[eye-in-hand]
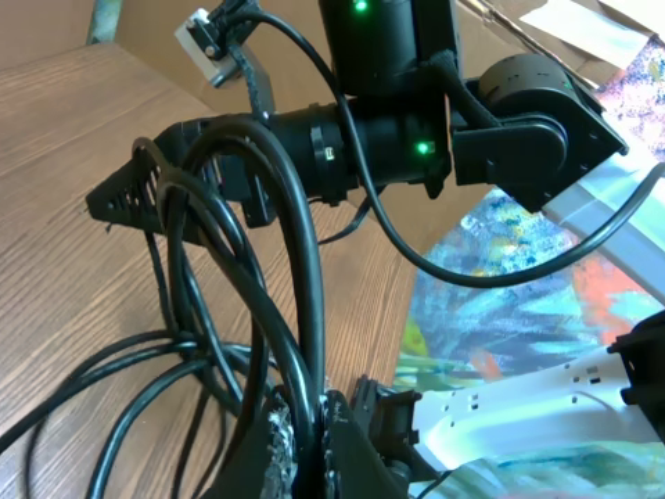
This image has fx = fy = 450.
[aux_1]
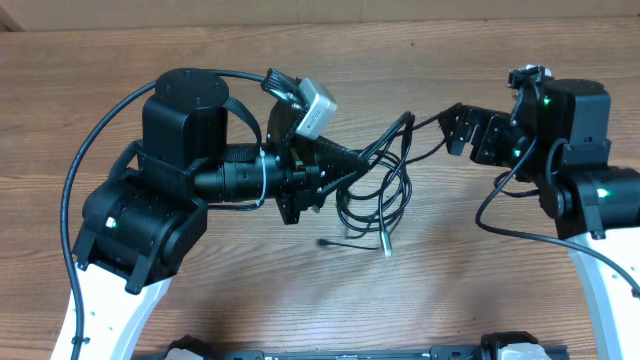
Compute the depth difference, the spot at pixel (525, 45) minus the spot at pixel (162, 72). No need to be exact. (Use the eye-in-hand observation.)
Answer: -8 in, approximately.
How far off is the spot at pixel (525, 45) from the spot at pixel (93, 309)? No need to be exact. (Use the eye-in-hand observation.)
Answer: They're about 30 in apart.
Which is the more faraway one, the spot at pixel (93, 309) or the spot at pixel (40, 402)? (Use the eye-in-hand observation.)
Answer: The spot at pixel (93, 309) is more distant.
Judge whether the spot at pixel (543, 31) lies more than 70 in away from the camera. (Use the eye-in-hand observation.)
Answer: No.
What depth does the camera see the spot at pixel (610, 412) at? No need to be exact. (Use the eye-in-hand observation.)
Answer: About 14 in from the camera.
